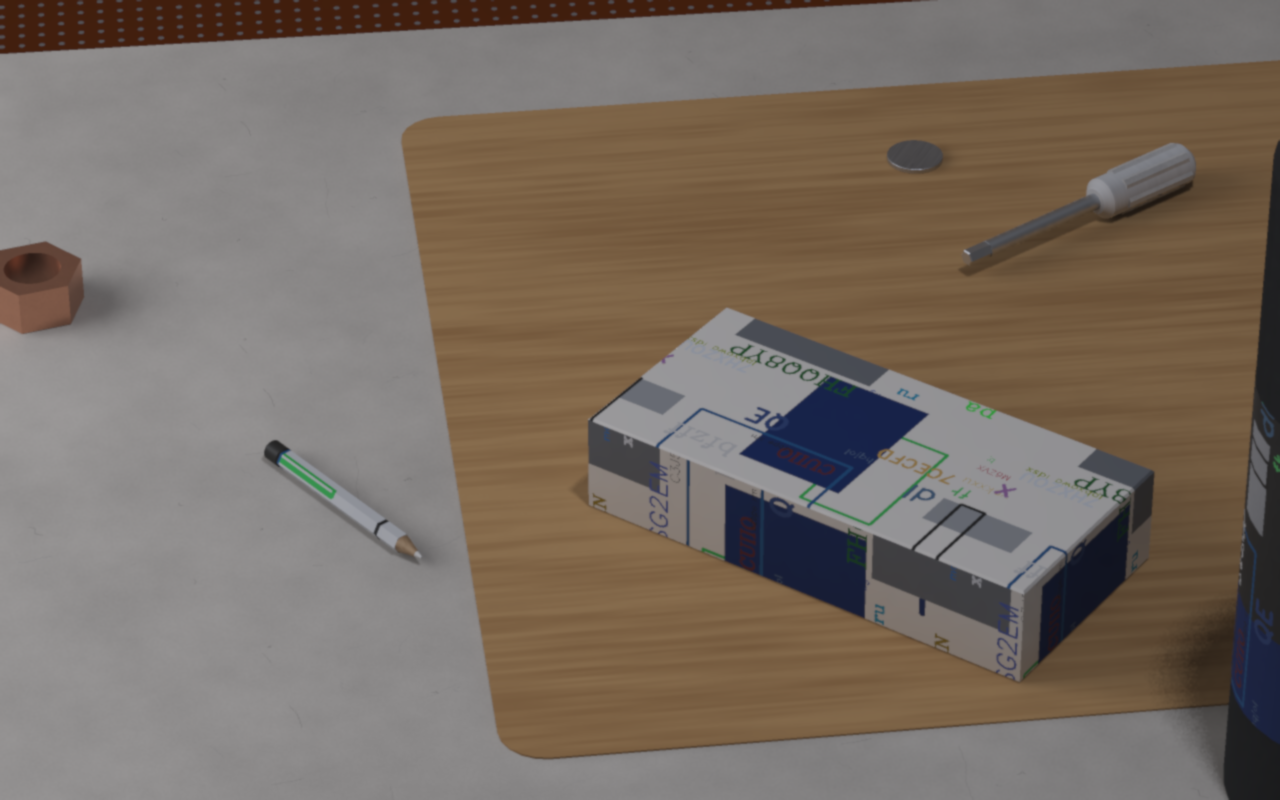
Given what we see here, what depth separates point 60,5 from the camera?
334.6 centimetres

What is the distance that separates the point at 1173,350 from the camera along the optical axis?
1.807 m

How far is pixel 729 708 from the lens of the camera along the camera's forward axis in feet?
5.364

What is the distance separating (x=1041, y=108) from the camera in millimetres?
1945

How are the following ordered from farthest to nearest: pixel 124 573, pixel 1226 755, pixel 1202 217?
pixel 1202 217, pixel 124 573, pixel 1226 755

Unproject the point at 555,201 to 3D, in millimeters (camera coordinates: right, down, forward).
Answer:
(-32, -75, 1890)

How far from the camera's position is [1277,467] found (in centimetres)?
150.7

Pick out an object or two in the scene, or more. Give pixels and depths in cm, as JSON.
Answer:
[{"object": "screwdriver", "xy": [1104, 197], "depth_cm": 186.9}, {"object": "coin", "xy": [915, 156], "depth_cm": 191.2}]

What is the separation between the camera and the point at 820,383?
1.723 meters

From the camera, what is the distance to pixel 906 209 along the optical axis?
6.185 ft

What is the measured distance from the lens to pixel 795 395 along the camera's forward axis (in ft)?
5.634

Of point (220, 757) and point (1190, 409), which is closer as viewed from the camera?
point (220, 757)

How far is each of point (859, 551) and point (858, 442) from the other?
0.163ft

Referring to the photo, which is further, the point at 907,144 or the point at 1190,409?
the point at 907,144

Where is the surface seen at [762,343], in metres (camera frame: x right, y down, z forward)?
(0.043, -0.020, 1.744)

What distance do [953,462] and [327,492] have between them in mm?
219

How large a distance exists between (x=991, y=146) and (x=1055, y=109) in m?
0.038
